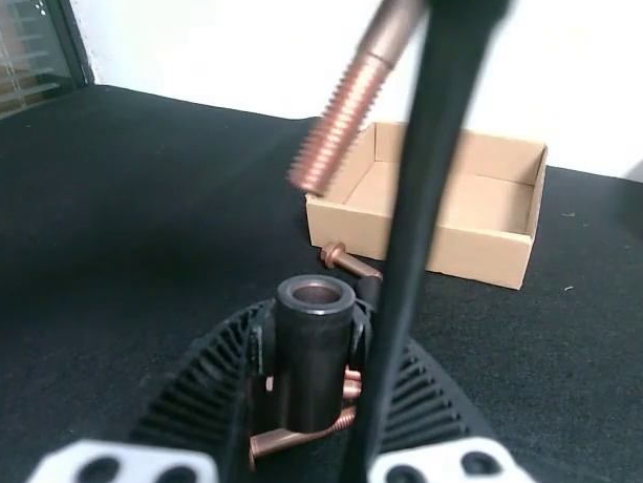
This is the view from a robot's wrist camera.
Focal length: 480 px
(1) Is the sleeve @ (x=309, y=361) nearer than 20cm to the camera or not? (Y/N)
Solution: Y.
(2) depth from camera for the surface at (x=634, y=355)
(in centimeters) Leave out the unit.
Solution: 27.6
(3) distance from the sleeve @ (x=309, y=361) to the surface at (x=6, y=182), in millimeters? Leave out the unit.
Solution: 497
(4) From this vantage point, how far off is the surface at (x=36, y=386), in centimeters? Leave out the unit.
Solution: 27.3
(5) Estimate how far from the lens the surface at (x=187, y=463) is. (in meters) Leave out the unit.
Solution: 0.075
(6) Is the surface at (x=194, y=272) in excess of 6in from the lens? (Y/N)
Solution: Y.
